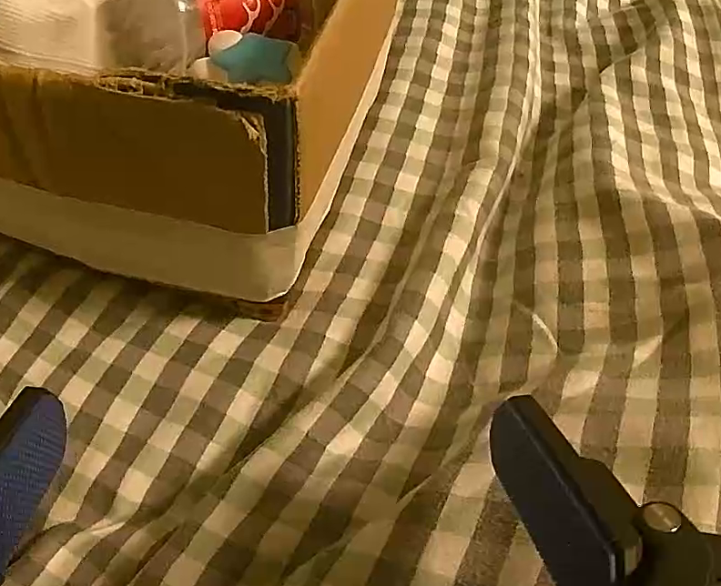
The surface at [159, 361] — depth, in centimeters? 19.1 cm.
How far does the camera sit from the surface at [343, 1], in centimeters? 13.3 cm.
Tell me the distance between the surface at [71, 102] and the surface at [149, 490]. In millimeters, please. 123 mm.
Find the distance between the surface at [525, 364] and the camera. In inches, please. 7.3 in.
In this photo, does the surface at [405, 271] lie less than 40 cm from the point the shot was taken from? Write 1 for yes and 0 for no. 1
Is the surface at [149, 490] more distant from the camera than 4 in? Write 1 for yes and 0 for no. 1
